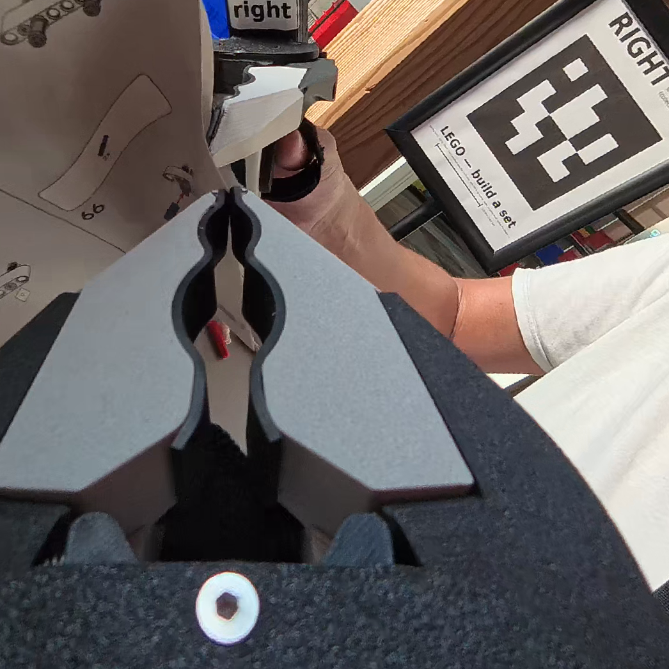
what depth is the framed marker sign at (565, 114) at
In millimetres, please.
651
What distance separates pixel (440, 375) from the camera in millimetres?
87
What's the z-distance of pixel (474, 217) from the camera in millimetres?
722
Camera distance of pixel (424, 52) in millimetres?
746
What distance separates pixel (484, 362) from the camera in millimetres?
543
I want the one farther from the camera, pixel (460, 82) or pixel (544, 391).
pixel (460, 82)
